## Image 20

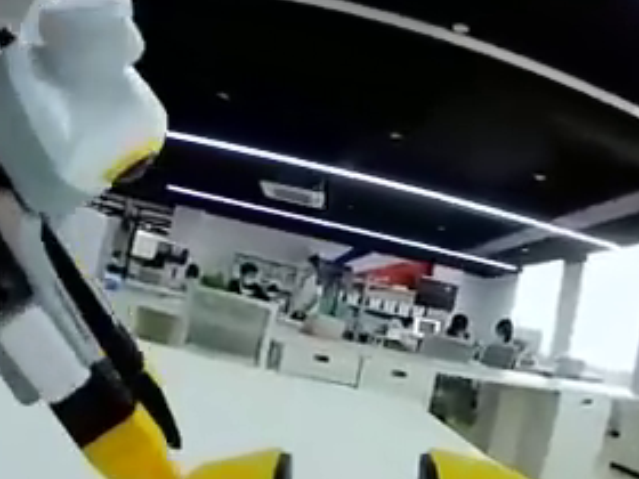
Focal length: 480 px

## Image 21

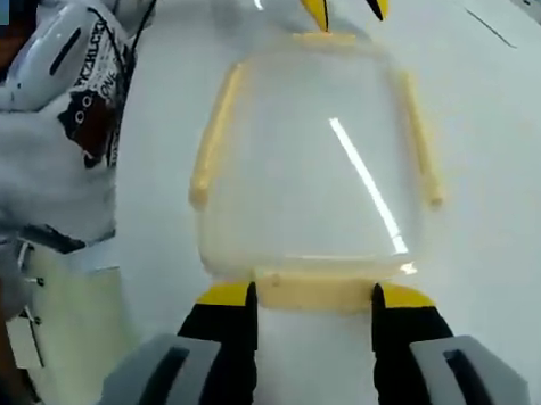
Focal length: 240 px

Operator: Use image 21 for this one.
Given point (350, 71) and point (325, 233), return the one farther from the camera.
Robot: point (350, 71)
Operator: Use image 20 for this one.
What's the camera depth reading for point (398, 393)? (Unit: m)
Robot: 2.38 m
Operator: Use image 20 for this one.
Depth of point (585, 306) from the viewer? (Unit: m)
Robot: 4.74 m
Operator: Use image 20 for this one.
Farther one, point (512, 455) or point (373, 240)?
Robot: point (373, 240)
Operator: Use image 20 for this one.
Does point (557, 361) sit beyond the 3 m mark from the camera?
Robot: yes
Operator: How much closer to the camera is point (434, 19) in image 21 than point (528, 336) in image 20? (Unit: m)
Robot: 4.46 m
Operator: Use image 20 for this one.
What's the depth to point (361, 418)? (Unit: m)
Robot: 0.75 m
